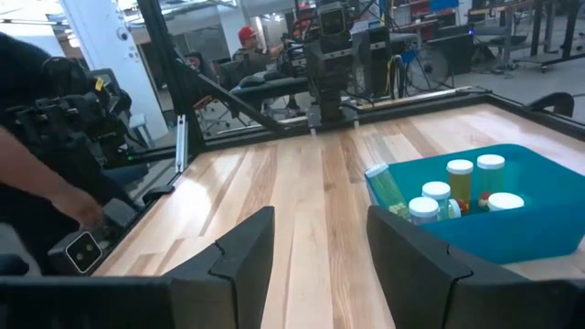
the pill bottle at (423, 206) width (real) = 1.0 inches
distance between the pill bottle at (423, 206) and the white cap at (503, 201) = 2.7 inches
